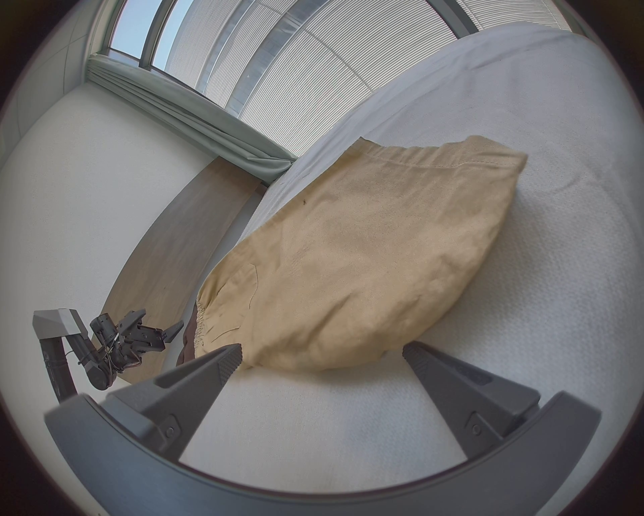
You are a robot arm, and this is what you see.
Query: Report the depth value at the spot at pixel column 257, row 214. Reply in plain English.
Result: From where the picture was taken, the spot at pixel column 257, row 214 is about 829 mm away.
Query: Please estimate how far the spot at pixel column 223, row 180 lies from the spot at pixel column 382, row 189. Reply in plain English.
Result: The spot at pixel column 223, row 180 and the spot at pixel column 382, row 189 are 1254 mm apart.
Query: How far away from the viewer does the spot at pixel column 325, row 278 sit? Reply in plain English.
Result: The distance between the lens and the spot at pixel column 325, row 278 is 130 mm.
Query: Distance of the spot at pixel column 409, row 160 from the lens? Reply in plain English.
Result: The photo places the spot at pixel column 409, row 160 at a depth of 137 mm.
